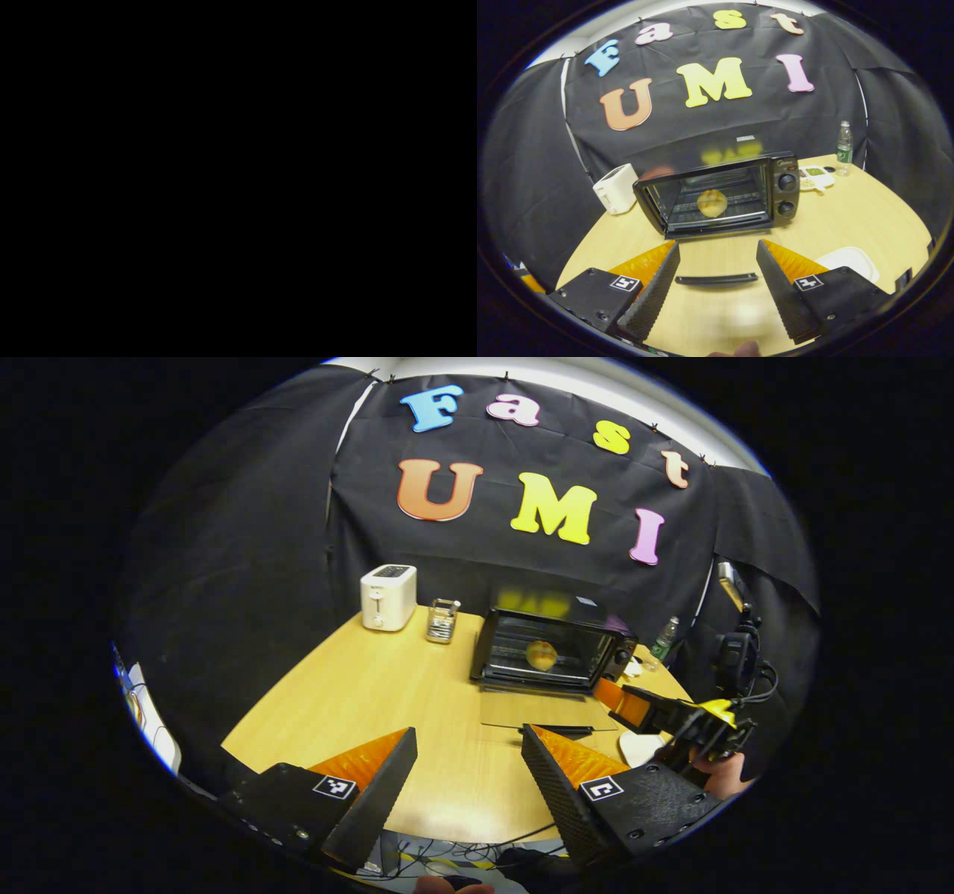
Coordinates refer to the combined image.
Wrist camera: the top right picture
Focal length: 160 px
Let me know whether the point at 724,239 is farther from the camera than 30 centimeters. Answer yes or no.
Yes
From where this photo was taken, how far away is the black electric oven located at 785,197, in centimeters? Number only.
31.8
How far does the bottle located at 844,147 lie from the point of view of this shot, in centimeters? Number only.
40.8
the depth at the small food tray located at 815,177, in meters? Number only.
0.479
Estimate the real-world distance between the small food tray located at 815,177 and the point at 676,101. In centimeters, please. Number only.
75.9
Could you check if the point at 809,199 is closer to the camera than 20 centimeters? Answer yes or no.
No
